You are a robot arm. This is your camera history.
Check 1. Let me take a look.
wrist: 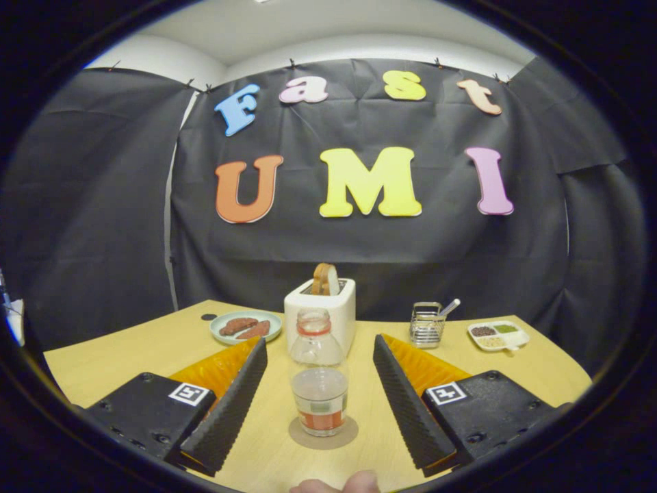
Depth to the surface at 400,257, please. 26 inches
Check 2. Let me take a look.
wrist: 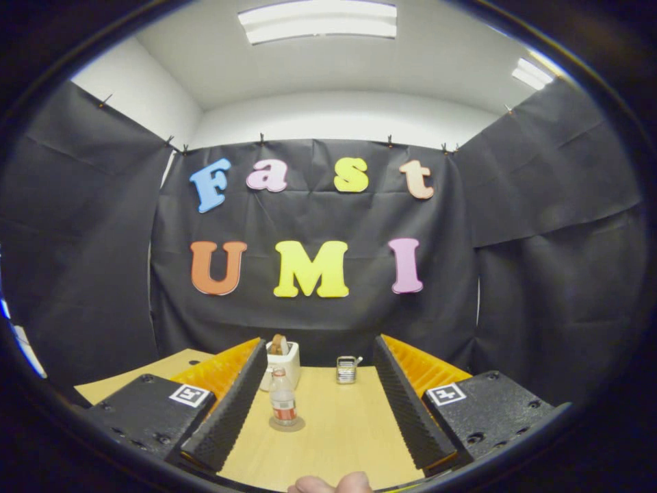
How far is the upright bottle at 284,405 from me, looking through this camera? 15 inches
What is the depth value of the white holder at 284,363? 23 inches
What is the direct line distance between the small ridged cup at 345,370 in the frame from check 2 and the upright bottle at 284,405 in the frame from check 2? 12 inches
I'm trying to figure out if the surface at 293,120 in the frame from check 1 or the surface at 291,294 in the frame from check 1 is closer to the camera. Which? the surface at 291,294 in the frame from check 1
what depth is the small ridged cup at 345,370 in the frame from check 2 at 25 inches
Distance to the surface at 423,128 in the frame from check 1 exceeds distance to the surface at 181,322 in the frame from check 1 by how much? 6 inches
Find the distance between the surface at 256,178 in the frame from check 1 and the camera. 33 inches
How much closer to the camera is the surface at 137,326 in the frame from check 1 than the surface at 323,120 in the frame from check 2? 45 inches
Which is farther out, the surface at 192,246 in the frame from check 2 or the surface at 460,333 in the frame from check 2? the surface at 192,246 in the frame from check 2
